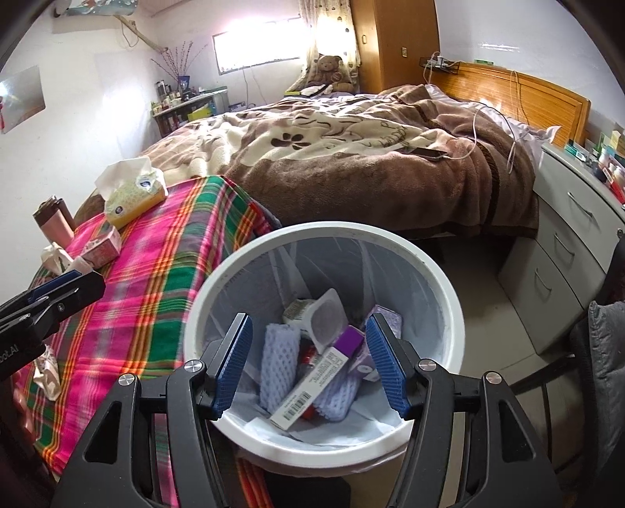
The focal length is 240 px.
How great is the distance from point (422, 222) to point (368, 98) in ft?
4.13

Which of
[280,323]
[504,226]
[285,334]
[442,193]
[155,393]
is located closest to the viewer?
[155,393]

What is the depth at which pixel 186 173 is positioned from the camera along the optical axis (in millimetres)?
643

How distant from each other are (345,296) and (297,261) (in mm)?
86

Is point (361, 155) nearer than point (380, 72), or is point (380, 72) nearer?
point (361, 155)

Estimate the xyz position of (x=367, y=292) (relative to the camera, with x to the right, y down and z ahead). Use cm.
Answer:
(7.9, 4.2, 30.0)

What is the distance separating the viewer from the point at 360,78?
1.94 meters

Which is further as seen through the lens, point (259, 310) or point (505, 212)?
point (505, 212)

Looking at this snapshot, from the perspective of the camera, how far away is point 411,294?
0.766ft

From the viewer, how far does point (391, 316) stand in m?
0.25

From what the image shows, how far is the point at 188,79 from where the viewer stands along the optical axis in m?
1.88

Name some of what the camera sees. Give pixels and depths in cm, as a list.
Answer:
- yogurt cup (326, 316): 27.7 cm
- white trash bin (441, 290): 18.7 cm
- purple box (320, 375): 22.6 cm
- plaid-covered table (149, 281): 24.5 cm

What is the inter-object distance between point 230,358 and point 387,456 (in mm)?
116

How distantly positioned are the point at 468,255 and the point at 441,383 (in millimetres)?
1015

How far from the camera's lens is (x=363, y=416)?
7.31 inches

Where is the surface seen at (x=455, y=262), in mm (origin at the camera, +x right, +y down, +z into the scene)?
(598, 14, 835)

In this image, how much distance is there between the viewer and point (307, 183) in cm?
53.3

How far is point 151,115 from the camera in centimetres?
175.0
